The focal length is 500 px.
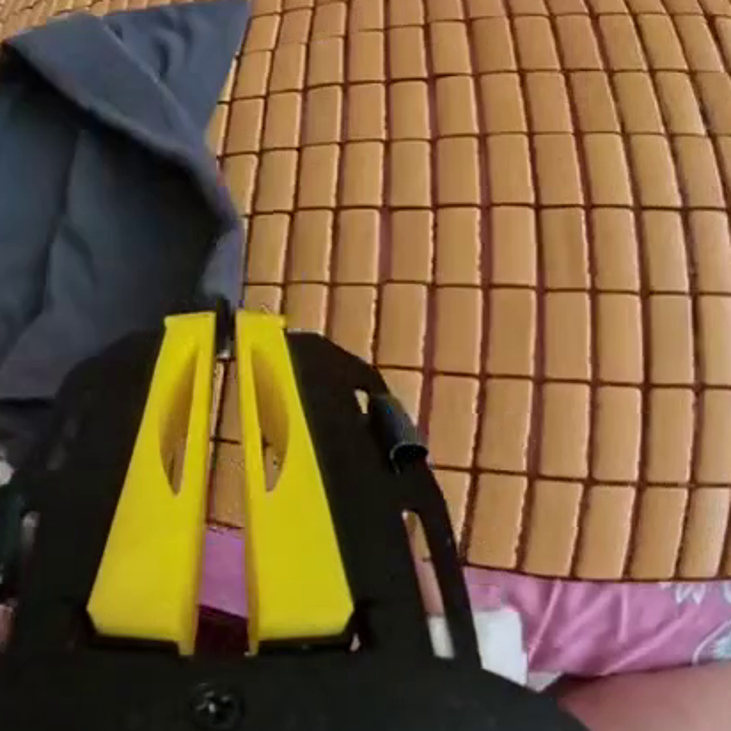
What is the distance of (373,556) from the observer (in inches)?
2.77

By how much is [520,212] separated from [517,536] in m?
0.121

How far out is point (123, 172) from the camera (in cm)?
22.4

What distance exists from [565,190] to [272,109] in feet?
0.465

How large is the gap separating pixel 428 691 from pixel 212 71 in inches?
10.97

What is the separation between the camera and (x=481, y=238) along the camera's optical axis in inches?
7.65

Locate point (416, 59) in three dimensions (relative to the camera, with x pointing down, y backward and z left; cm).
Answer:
(-14.3, -21.4, -3.2)

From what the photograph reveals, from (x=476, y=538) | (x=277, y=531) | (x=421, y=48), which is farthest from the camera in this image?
(x=421, y=48)

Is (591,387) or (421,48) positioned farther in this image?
(421,48)

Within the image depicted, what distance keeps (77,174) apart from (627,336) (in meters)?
0.277

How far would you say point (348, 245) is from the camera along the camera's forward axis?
0.203m

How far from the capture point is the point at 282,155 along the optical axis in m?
0.217

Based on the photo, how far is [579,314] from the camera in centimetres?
18.3

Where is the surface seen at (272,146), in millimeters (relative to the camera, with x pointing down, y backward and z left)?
(-104, -219, 41)

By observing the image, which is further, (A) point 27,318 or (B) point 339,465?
(A) point 27,318

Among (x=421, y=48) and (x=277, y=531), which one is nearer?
(x=277, y=531)

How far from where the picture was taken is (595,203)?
0.617 feet

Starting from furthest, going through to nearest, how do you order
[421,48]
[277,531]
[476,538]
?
[421,48] > [476,538] > [277,531]

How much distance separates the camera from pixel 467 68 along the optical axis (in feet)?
0.684

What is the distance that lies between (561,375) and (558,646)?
10.2cm

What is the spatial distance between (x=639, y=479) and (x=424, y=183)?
0.462 feet

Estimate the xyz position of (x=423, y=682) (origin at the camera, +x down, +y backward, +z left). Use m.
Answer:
(0.036, -0.053, -0.009)

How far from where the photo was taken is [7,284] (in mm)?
233
